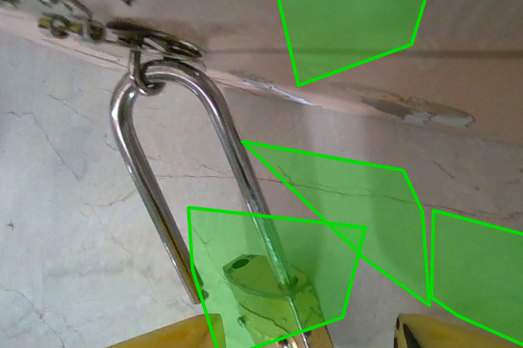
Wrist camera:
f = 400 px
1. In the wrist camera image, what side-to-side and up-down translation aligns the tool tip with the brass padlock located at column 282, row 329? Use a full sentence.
The planar move that aligns the end effector with the brass padlock located at column 282, row 329 is 0.6 cm left and 0.1 cm up.
